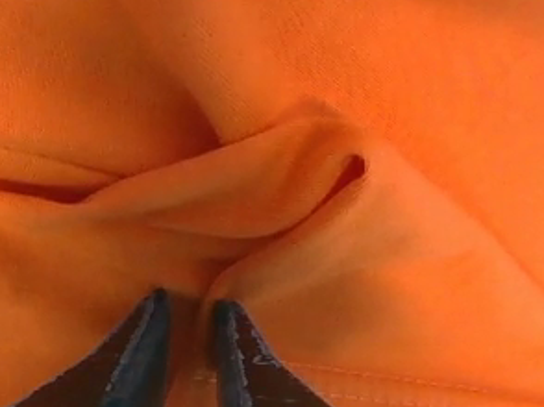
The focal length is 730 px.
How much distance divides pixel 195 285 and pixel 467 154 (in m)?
0.07

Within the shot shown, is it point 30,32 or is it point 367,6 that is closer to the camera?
point 30,32

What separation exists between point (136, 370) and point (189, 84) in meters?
0.05

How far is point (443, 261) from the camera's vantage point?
16.4 cm

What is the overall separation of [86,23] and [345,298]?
0.08 meters

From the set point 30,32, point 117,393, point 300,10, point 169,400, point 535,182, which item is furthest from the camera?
point 535,182

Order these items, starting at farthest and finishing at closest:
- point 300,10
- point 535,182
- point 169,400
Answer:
point 535,182
point 169,400
point 300,10

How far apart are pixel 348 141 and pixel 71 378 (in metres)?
0.07

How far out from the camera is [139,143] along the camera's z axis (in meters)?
0.13

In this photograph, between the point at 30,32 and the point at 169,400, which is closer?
the point at 30,32

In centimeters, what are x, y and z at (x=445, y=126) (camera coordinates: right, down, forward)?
(3.7, -1.6, 15.9)

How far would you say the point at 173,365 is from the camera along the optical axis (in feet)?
0.50

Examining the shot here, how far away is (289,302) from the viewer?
0.16 meters

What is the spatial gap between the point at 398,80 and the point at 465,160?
0.03m

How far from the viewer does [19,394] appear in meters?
0.14

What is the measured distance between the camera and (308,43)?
137 mm

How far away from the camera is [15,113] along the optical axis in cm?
11.5

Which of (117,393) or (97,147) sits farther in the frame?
(97,147)

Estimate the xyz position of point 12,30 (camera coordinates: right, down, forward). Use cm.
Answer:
(-4.1, -2.7, 11.1)

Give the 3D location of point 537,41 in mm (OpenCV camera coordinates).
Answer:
(55, -34, 157)

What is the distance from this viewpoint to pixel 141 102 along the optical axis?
126 millimetres

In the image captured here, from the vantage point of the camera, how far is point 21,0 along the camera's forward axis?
11.0 cm

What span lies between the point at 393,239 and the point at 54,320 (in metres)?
0.07
